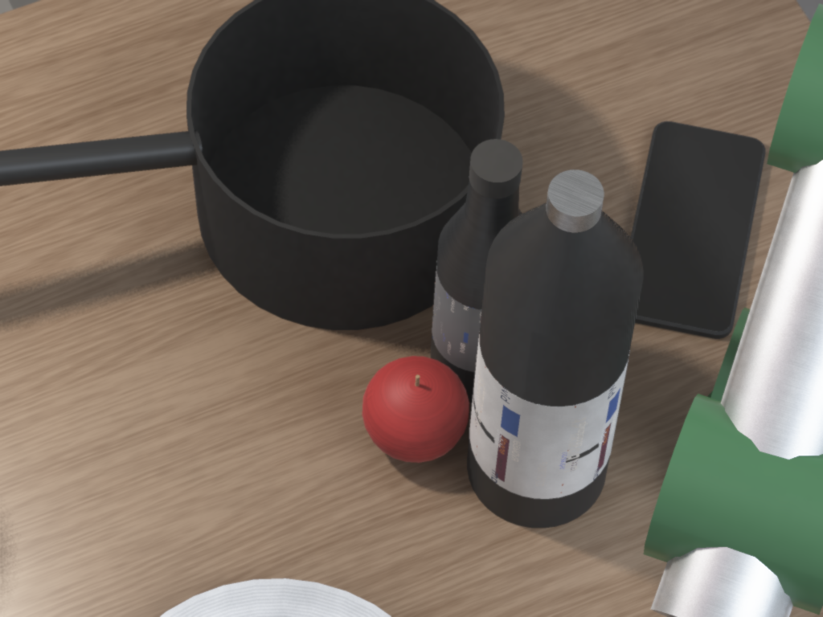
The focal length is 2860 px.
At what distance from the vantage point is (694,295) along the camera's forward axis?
1857mm

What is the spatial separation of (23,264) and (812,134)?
0.625m

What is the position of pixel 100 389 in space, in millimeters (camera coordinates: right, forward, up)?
(-197, 1818, -51)

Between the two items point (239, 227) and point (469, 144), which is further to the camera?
point (469, 144)

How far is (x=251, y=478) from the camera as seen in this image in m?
1.788

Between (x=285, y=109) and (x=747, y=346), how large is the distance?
1.819 ft

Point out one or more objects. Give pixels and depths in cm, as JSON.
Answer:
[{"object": "phone", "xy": [695, 226], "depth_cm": 188.5}]

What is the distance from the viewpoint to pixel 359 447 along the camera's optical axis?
180.1cm

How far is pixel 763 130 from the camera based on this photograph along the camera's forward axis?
1936 mm

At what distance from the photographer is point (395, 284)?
1.806 meters

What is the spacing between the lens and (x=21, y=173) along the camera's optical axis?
68.70 inches

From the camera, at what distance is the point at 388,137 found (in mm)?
1919

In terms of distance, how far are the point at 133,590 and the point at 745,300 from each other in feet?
1.451

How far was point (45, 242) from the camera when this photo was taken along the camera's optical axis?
1.873m

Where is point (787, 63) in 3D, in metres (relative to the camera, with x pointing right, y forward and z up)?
(0.258, 1.966, 0.169)

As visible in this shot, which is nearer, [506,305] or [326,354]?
[506,305]

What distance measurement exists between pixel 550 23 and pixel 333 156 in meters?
0.188

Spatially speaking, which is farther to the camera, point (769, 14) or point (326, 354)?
point (769, 14)
